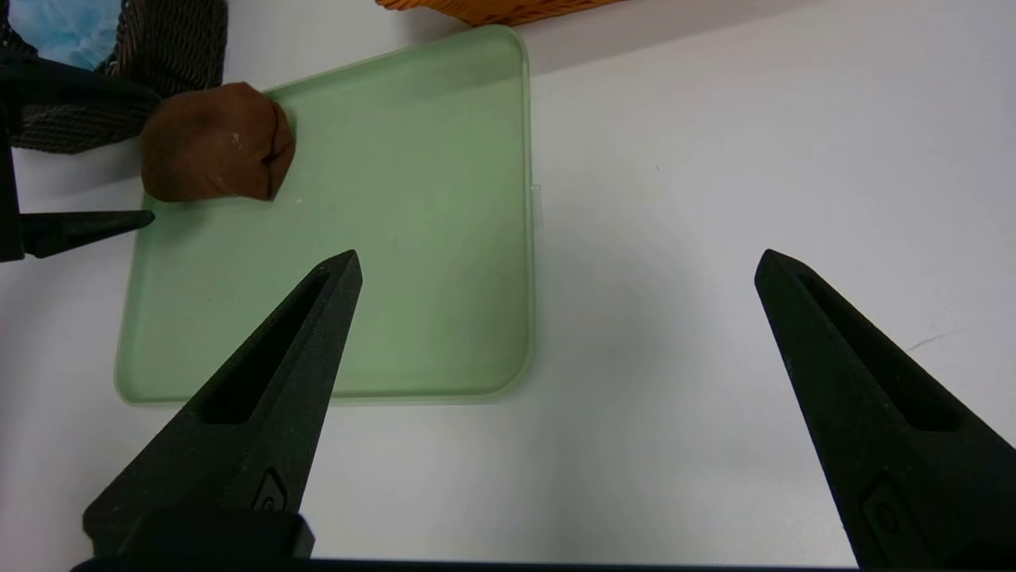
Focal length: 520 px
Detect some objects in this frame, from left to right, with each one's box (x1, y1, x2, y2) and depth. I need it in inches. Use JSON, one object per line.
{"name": "dark woven basket", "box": [0, 0, 228, 153], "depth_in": 16.9}
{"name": "green plastic tray", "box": [116, 26, 533, 404], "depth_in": 15.2}
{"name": "brown cloth", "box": [140, 83, 295, 202], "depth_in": 15.4}

